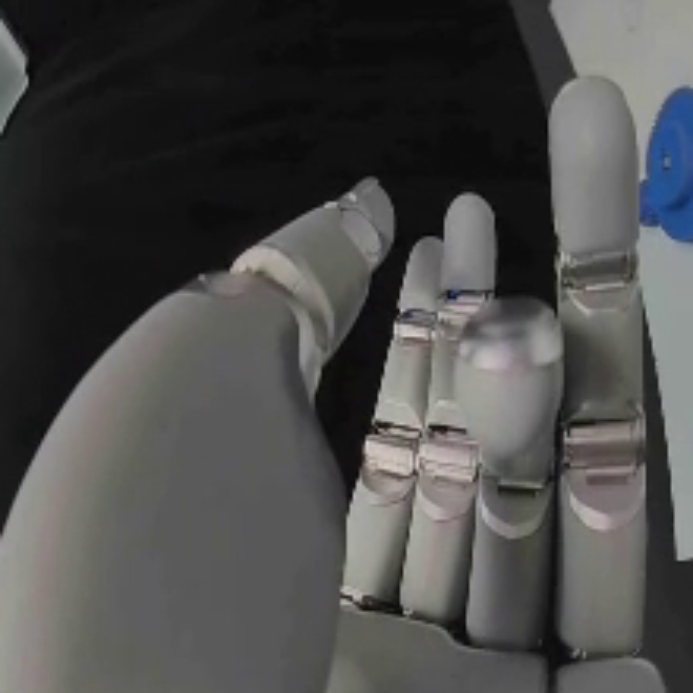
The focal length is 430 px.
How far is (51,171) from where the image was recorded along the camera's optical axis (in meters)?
0.829

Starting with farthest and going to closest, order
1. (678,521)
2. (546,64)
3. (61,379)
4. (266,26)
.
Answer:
(266,26) > (61,379) > (546,64) > (678,521)

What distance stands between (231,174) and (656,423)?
691 mm

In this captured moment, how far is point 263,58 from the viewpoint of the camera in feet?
2.571

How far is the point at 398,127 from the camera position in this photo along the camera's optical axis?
26.53 inches

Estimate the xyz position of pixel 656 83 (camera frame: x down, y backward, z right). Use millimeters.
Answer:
(-127, -203, 187)

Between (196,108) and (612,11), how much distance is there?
74.7 centimetres

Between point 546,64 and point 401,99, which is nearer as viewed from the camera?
point 546,64

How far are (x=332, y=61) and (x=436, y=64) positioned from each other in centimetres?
19.2

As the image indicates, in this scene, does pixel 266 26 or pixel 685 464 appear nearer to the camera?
pixel 685 464

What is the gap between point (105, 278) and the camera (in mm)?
673

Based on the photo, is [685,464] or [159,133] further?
[159,133]

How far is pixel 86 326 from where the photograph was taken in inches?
25.52

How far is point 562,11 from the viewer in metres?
0.332

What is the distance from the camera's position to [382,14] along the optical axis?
0.764 meters

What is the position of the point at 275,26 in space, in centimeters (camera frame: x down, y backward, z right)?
(-54.2, -80.9, -14.3)

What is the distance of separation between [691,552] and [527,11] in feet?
1.506

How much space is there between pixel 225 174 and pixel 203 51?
1.069ft

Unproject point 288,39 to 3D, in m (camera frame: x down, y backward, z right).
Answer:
(-0.497, -0.782, -0.111)

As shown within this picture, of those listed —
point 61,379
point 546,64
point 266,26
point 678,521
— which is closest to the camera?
point 678,521

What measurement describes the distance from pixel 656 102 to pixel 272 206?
1.888 ft

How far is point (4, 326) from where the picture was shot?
698mm

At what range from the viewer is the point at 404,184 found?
0.645 meters
